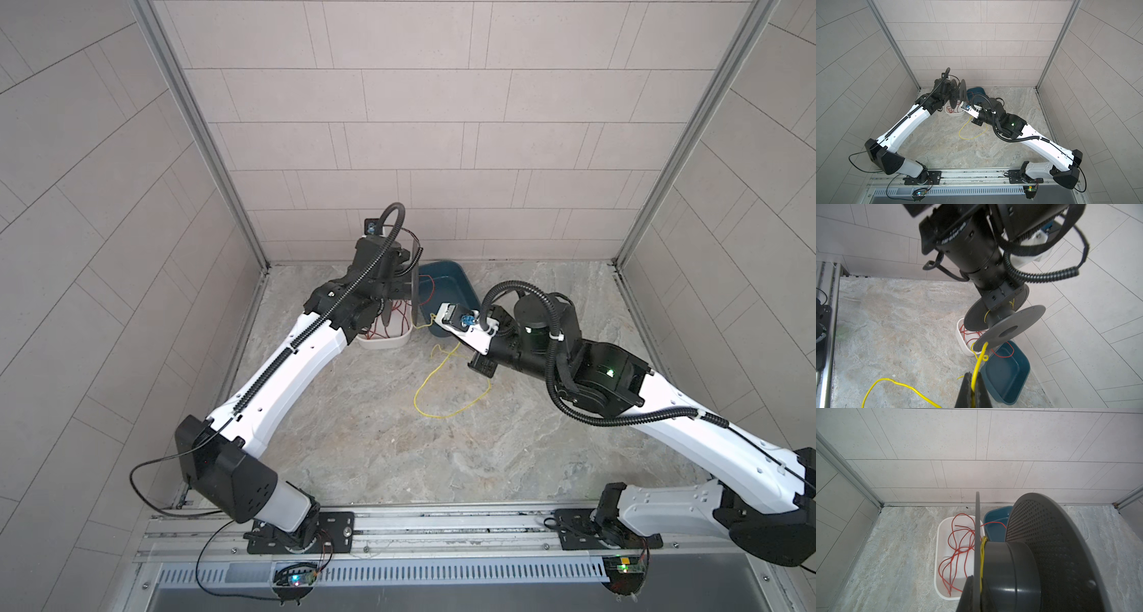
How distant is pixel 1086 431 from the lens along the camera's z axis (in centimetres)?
33.8

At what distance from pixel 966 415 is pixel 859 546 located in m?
0.602

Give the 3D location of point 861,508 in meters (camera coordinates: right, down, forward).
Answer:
(-0.476, -0.035, 0.485)

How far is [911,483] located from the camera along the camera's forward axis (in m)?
0.480

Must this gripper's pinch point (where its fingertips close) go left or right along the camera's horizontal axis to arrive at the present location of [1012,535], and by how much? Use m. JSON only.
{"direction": "right", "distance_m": 0.061}

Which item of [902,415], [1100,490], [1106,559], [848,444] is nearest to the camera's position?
[902,415]

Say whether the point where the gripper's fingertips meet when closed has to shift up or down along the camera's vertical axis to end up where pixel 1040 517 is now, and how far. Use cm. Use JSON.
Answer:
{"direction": "up", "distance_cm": 5.1}

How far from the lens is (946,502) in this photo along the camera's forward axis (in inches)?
22.11

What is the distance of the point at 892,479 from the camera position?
462 mm

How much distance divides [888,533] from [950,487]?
0.305 meters

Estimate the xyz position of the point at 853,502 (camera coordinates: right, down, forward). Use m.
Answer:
(-0.477, -0.054, 0.453)

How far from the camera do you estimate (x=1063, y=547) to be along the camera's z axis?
80mm

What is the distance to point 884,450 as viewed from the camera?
0.372 m

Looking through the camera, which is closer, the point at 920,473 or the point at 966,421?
the point at 966,421

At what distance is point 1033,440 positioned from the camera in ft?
1.164

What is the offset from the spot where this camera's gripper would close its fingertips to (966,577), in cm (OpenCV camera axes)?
(-2.2, 13.6, 28.3)

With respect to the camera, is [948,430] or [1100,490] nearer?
[948,430]

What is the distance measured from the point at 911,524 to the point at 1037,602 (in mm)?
497

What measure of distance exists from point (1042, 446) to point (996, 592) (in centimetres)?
43.5

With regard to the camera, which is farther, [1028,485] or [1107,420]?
[1028,485]

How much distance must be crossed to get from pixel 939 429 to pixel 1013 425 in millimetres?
213

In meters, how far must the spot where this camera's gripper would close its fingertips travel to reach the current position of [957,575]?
0.322

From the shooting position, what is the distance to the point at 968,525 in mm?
458

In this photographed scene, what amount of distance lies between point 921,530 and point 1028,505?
44.4 centimetres

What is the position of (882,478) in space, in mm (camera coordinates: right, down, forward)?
(-365, -145, 457)

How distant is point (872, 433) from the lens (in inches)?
13.18

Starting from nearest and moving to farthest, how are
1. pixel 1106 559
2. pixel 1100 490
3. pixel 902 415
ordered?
pixel 902 415
pixel 1106 559
pixel 1100 490
